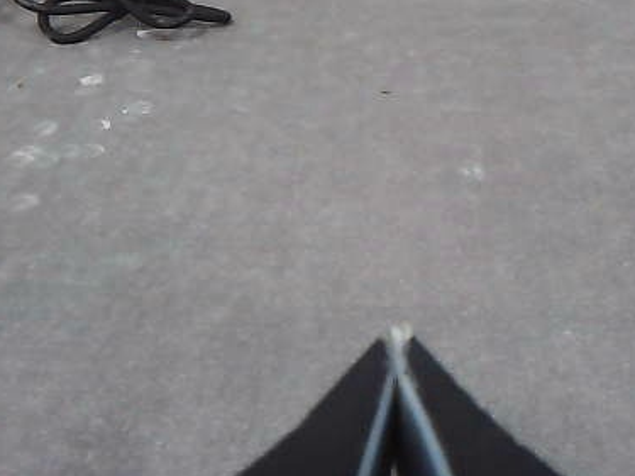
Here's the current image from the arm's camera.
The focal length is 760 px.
From where the picture was taken, point (622, 114) is about eighteen inches away.
Between point (405, 70) and point (385, 383), the greater distance from the camera belongs to point (405, 70).
The depth of point (522, 278) is thirteen inches.
